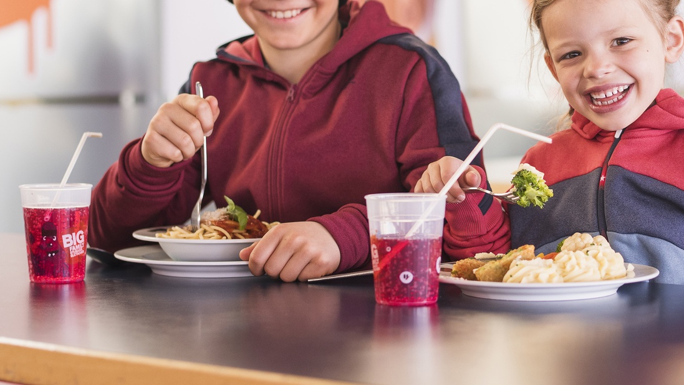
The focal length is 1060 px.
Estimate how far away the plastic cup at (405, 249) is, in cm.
107.9
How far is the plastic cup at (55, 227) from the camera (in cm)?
126.5
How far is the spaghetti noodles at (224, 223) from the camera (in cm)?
141.7
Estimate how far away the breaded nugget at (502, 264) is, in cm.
117.3
